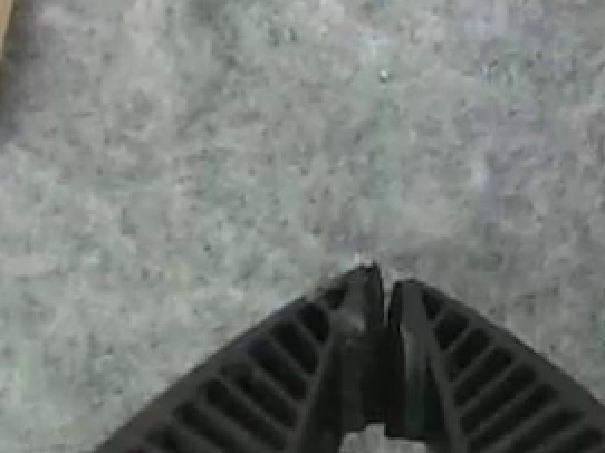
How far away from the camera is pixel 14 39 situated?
0.142 m

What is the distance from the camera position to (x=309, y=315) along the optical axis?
120 mm

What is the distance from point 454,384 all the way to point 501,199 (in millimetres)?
45

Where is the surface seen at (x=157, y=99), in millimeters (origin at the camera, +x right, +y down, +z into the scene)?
(-20, -18, 144)

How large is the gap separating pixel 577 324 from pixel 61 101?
80 mm

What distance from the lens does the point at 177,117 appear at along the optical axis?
0.472ft

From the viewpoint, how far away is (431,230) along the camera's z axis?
146 millimetres

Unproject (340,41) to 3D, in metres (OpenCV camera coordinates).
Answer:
(0.005, -0.027, 0.147)

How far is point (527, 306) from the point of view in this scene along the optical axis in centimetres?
14.7

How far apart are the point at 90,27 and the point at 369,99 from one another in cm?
4.0

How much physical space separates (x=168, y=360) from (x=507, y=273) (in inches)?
1.93

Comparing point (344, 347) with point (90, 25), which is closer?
point (344, 347)

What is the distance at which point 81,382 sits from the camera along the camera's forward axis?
141mm

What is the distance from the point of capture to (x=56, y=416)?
140 mm

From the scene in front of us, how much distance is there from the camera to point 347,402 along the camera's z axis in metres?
0.118

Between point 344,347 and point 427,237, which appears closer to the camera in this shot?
point 344,347

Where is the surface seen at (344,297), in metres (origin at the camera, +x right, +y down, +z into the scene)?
(0.005, 0.008, 0.122)

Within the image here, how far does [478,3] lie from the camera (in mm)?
150

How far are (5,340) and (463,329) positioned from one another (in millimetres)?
60

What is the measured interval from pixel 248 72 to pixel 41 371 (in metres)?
0.048
